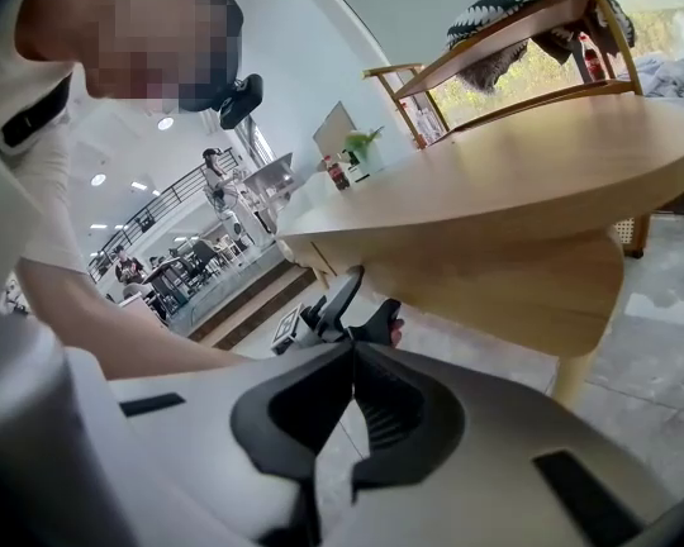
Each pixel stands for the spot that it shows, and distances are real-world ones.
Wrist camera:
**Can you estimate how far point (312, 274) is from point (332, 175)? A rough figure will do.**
31 in

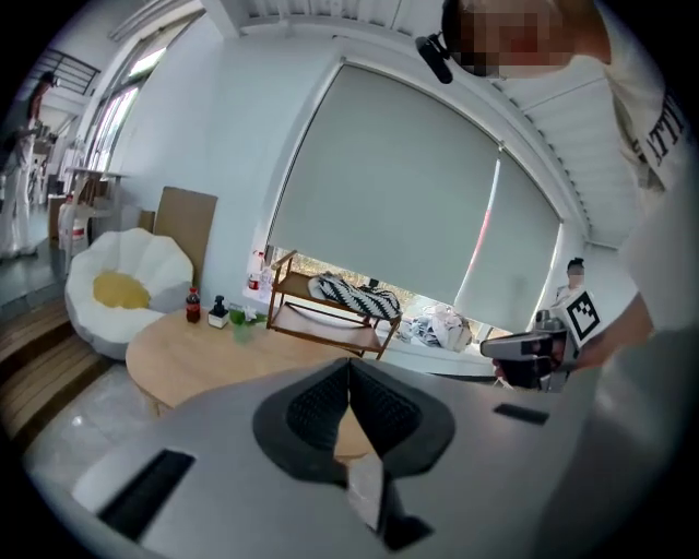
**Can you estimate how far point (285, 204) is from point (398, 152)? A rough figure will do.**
37 in

